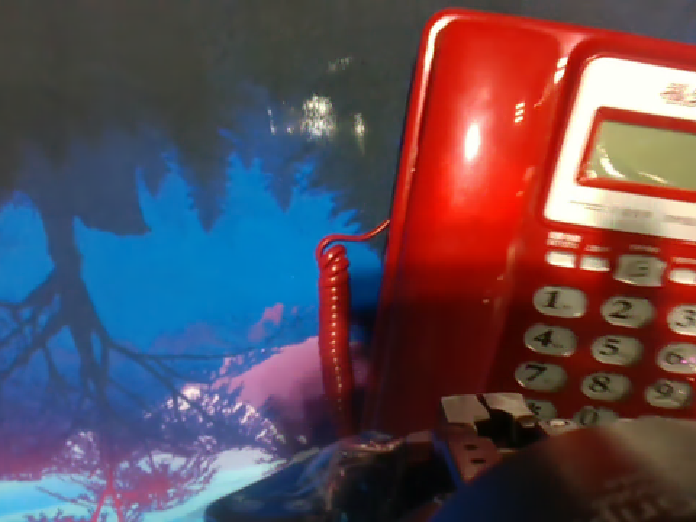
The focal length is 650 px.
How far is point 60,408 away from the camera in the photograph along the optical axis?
13.35 inches

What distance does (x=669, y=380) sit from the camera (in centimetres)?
29.8

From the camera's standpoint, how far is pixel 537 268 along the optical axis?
285 millimetres

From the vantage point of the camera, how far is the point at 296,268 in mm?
330

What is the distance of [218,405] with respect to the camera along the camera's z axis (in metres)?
0.339

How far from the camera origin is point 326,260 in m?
0.325

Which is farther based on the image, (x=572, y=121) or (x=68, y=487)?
(x=68, y=487)

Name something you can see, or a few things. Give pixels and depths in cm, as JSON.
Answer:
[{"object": "grey display", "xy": [673, 154], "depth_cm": 26.7}, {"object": "white keys", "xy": [615, 348], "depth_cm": 29.4}, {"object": "telephone", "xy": [590, 248], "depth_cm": 28.1}]

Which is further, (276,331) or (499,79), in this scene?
(276,331)

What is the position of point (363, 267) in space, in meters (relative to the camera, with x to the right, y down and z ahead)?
(0.008, 0.003, 0.330)

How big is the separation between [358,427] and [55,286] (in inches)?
6.59

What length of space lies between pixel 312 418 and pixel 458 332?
0.095 metres

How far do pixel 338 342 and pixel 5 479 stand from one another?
0.609 ft

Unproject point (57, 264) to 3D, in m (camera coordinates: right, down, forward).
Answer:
(-0.143, 0.002, 0.330)

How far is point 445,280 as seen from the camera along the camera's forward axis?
0.289 m

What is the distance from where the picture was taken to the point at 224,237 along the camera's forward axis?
32.8cm

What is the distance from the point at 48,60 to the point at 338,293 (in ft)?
0.577
